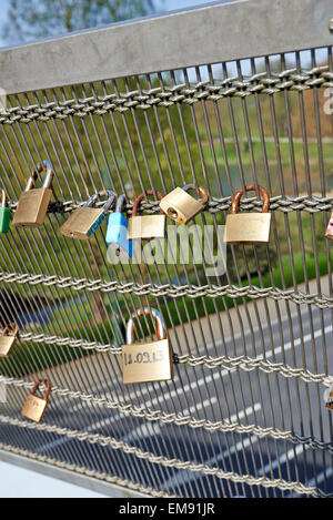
Question: Longest side of the brass padlock at [147, 354] — how long? A rough figure will do. Don't use digits.
Answer: Seven centimetres.

Question: Verify: width of the brass padlock at [147, 354] > 2 centimetres? Return a boolean.
Answer: True

Question: Compute the real length of the blue padlock at [119, 231]. A rough figure will do. Don't use digits.
Answer: Five centimetres.

Question: Could you tell me the width of the padlock shackle at [157, 319]? A rough figure will do. Don't use digits.
Answer: Four centimetres.

Question: How far is the padlock shackle at [157, 319] from where the picture was taken? A rough figure will do. Don't use digits.
Answer: Eighty-two centimetres.

